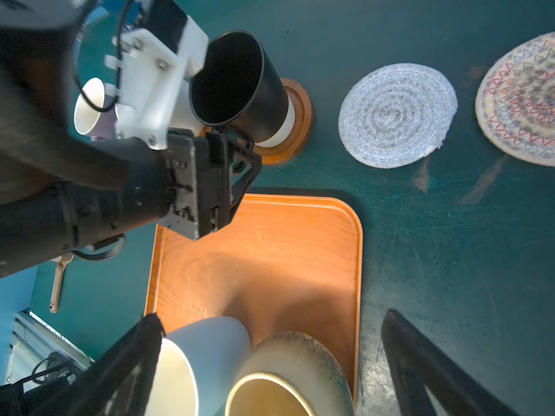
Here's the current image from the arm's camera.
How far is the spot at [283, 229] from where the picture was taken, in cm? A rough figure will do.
29 centimeters.
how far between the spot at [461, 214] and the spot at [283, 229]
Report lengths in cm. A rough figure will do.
17 centimeters.
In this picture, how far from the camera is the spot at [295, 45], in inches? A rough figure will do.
12 inches.
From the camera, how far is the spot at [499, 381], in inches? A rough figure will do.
8 inches.
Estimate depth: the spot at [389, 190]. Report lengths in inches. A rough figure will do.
10 inches.
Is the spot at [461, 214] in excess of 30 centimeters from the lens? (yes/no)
No.
